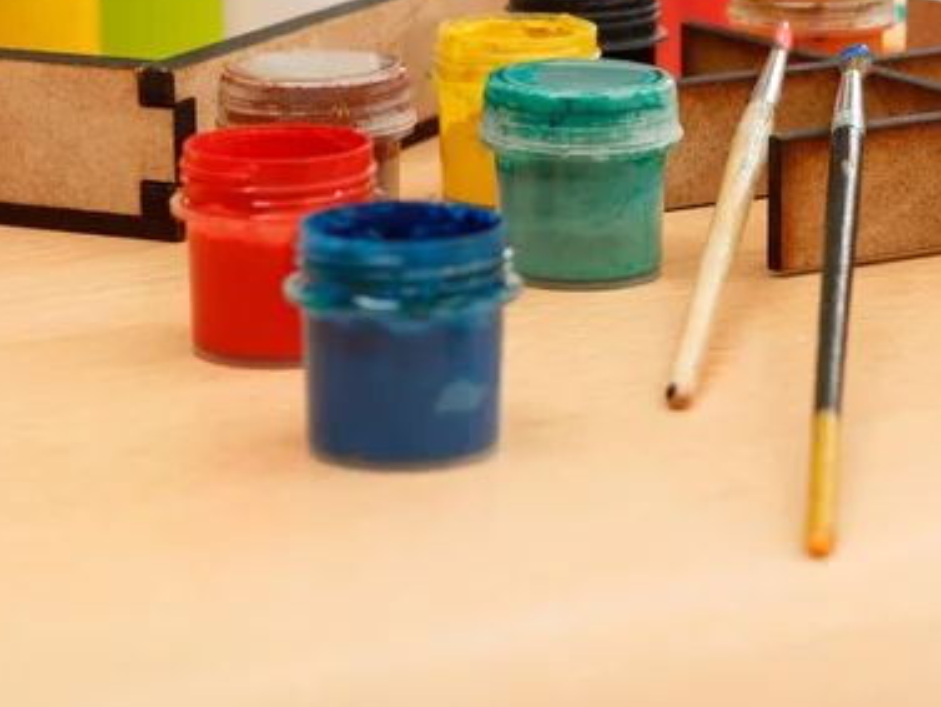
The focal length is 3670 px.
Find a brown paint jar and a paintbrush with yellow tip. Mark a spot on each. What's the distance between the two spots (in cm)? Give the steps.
Brown paint jar: at (325, 98), depth ~ 69.6 cm
Paintbrush with yellow tip: at (834, 291), depth ~ 63.4 cm
Gap across the image ~ 10.1 cm
Depth gap = 69.6 - 63.4 = 6.2 cm
Straight-line distance = sqrt(gap across the image**2 + depth gap**2) = sqrt(10.1**2 + 6.2**2) = 11.9 cm
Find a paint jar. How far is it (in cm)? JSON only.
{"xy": [403, 331], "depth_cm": 59.1}
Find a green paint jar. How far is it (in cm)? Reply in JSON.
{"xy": [582, 168], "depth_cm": 68.3}
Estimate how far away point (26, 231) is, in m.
0.726
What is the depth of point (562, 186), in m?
0.683
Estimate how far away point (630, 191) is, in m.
0.688
